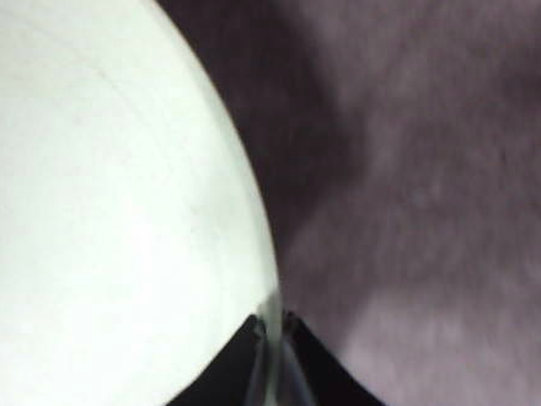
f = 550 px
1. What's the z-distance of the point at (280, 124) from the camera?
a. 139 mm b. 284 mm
a.
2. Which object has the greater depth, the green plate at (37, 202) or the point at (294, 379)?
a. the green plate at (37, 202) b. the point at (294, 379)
a.
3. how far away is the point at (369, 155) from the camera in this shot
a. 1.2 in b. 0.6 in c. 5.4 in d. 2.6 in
c.
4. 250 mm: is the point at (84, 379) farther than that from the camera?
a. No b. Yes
a.
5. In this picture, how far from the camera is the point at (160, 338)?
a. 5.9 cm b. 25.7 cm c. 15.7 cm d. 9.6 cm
c.
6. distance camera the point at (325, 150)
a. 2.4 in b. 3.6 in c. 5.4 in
c.
